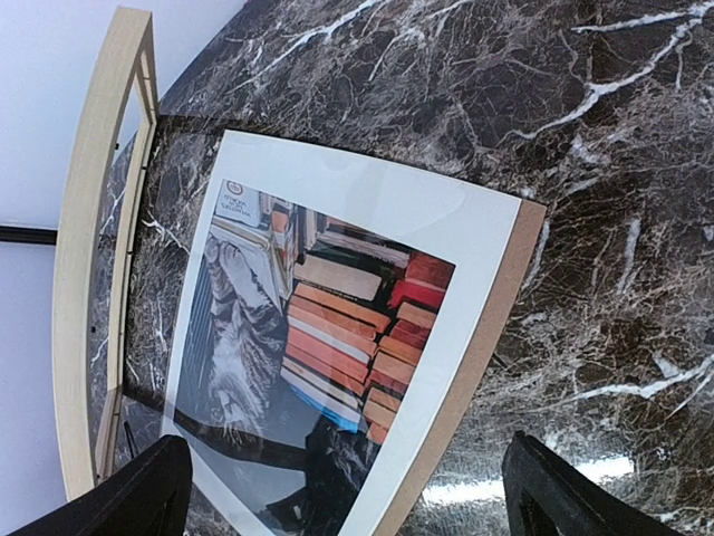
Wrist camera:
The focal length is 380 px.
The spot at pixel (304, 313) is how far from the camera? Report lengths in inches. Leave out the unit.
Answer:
11.6
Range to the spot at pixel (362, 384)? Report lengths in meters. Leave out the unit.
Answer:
0.262
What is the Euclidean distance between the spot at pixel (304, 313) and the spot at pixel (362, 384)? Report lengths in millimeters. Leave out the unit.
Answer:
73
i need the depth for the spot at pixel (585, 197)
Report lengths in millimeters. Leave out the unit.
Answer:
183
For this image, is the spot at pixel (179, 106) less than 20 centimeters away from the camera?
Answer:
no
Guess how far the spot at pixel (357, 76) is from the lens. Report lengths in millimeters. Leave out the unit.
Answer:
278
